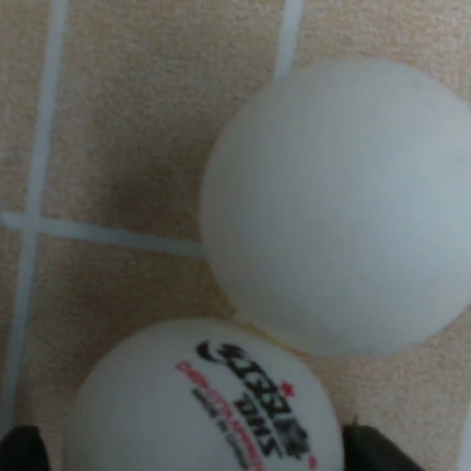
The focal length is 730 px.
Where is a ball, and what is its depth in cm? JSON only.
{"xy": [204, 440], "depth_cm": 9.0}
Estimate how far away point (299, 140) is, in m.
0.092
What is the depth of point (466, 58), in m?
0.119
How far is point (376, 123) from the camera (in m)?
0.091
